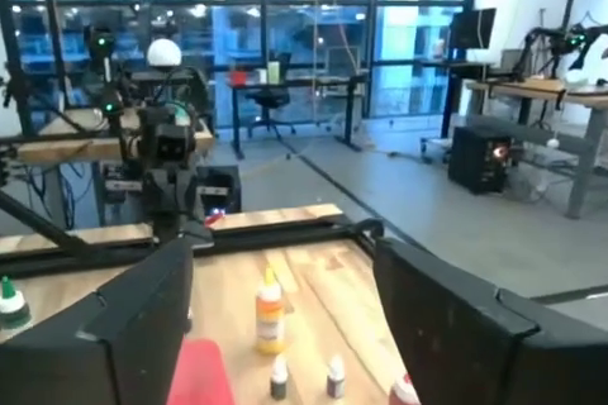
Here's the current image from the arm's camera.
Pick down or up: on screen, which way is the red tray @ (200,395) from the orange-yellow bottle?
(1) down (2) up
Answer: 1
which direction does the red tray @ (200,395) need to go to line up with the gripper, right or left as seen in the picture?
(1) right (2) left
Answer: 1
